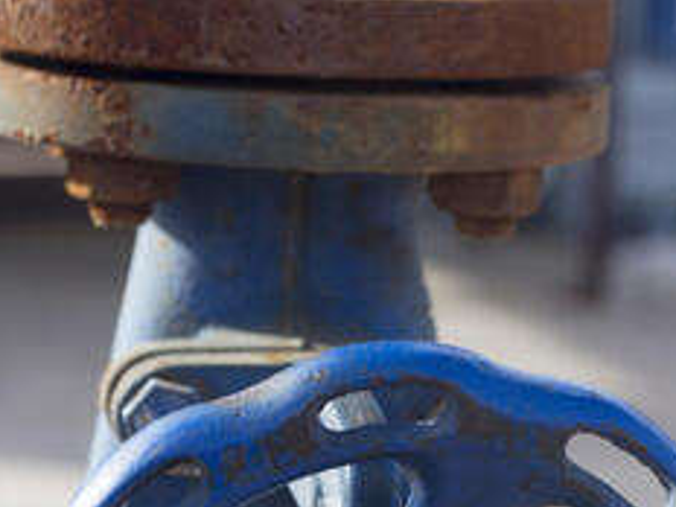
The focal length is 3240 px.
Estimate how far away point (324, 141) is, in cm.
85.6
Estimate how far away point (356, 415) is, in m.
0.77
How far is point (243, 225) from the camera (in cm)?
91.1
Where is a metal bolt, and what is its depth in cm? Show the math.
Location: (488, 199)
Opposite edges: (435, 202), (543, 196)
Apparent size = √((543 - 435)² + (202 - 196)²) = 108 px
Real size ≈ 3.0 cm
Depth = focal length · real size / apparent size = 3240 · 3.0 / 108 = 90.0 cm
